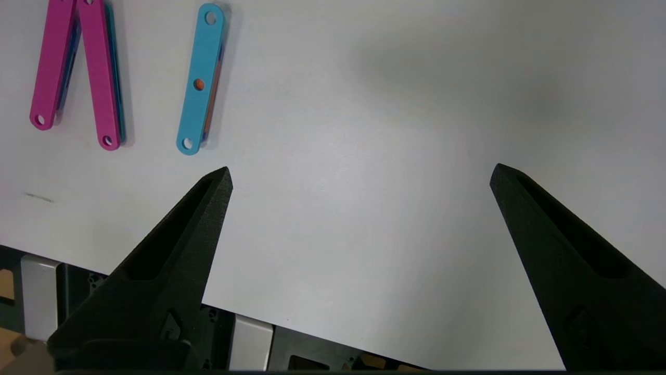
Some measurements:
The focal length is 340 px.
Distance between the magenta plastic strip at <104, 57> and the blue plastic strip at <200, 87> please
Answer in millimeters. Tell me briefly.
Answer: Just about 83 mm.
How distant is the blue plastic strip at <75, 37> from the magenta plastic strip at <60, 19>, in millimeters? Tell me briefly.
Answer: 15 mm
